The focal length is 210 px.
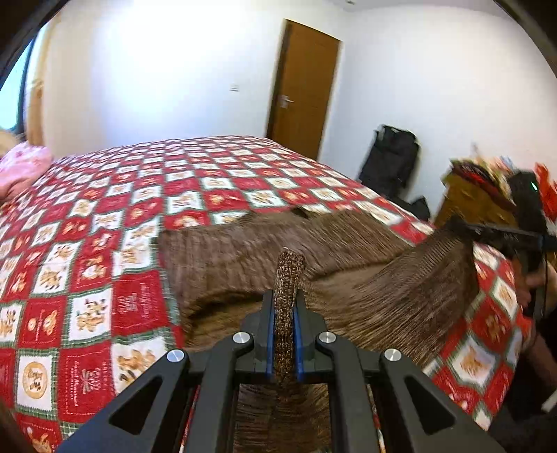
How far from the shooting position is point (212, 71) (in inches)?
63.30

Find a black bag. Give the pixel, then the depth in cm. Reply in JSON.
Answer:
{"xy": [390, 160], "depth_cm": 181.7}

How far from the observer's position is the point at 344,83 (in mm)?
2181

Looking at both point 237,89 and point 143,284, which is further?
point 237,89

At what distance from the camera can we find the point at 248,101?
201.3 centimetres

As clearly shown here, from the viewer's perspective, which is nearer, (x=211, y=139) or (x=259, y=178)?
(x=259, y=178)

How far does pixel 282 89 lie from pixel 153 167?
2.078 metres

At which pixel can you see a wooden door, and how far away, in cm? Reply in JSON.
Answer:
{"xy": [303, 91], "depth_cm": 215.0}

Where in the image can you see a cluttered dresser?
[470, 195]

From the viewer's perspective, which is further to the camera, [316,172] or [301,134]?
[301,134]

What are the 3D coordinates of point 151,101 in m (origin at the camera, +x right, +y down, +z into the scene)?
(-1.257, -1.344, 1.469)

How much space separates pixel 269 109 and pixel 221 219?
7.623 feet

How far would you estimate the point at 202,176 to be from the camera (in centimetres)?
56.3

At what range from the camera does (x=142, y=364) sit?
152 mm

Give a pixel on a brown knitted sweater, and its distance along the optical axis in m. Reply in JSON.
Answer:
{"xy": [244, 251], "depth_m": 0.320}

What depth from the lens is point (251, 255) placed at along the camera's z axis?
1.041 ft

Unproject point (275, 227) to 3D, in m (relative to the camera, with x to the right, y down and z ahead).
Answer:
(-0.010, -0.023, 0.389)

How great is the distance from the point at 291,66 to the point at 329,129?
1064 millimetres

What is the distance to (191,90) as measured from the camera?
163.1cm

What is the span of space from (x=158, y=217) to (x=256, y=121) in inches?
89.16

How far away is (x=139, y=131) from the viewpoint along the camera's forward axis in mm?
1574
